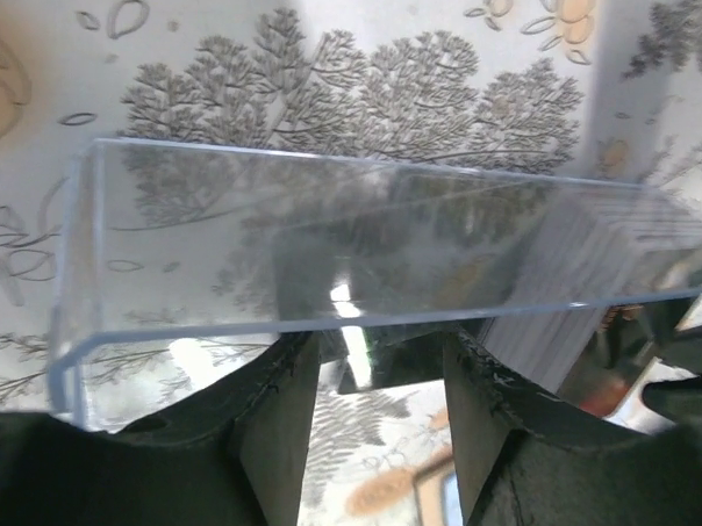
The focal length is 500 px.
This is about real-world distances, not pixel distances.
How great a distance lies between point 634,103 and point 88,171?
0.523ft

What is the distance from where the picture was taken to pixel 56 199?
11.0 cm

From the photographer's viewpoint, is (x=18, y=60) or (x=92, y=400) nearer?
(x=18, y=60)

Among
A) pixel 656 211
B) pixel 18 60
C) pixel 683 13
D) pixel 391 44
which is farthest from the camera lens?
pixel 656 211

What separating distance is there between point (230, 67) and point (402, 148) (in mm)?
49

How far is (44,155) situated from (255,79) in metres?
0.045

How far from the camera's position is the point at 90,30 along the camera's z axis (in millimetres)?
95

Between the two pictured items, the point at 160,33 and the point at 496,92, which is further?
the point at 496,92

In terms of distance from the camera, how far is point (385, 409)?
20.8 centimetres

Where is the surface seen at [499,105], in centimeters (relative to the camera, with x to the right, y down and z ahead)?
(4.2, -4.4, 13.8)

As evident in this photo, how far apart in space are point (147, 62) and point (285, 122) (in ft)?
0.102

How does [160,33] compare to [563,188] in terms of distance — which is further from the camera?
[563,188]

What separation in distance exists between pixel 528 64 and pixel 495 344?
89mm

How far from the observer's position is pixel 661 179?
187 millimetres

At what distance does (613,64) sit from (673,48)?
25 millimetres

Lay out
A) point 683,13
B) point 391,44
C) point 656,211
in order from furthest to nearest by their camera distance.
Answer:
point 656,211, point 683,13, point 391,44

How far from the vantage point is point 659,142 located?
17.4cm

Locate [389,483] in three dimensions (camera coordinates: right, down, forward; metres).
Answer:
(0.020, 0.112, 0.250)

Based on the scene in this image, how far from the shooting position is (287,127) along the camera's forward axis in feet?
0.391

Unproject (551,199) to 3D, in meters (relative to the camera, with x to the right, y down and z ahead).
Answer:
(0.065, -0.021, 0.156)

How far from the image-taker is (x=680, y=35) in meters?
0.148

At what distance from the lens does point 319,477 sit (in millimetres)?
219

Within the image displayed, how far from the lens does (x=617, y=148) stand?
167 mm
